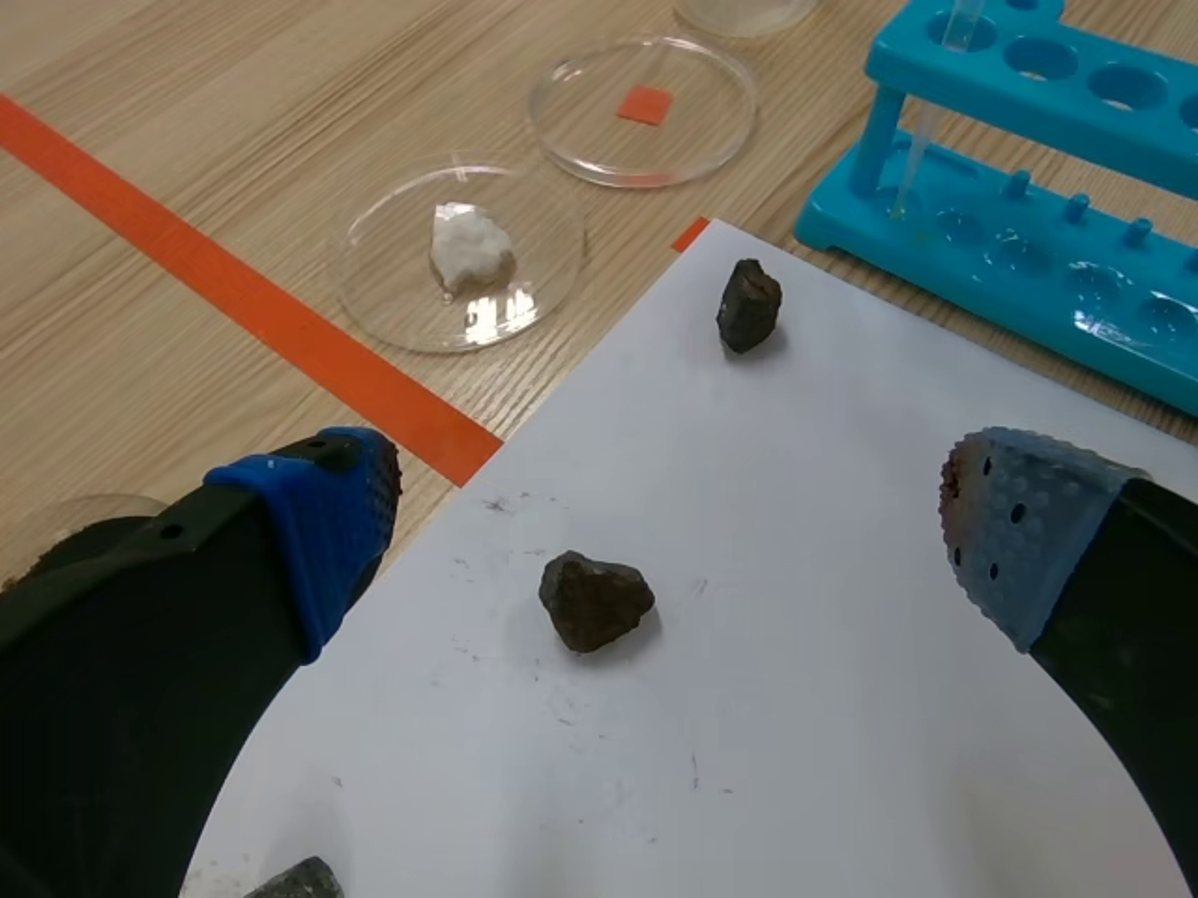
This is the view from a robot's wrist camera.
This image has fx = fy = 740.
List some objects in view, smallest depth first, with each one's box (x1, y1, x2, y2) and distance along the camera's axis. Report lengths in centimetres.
- dark brown rock: [539, 552, 655, 653]; 18.2 cm
- white paper sheet: [185, 223, 1198, 898]; 18.4 cm
- clear petri dish: [0, 494, 165, 587]; 21.7 cm
- blue test tube rack: [796, 0, 1198, 415]; 22.4 cm
- dark brown rock: [717, 260, 782, 354]; 22.4 cm
- orange tape strip: [0, 94, 502, 486]; 23.5 cm
- white rock: [431, 204, 515, 294]; 25.1 cm
- clear petri dish: [331, 153, 584, 352]; 26.3 cm
- orange paper square: [618, 86, 674, 127]; 30.2 cm
- clear petri dish: [530, 36, 758, 189]; 30.4 cm

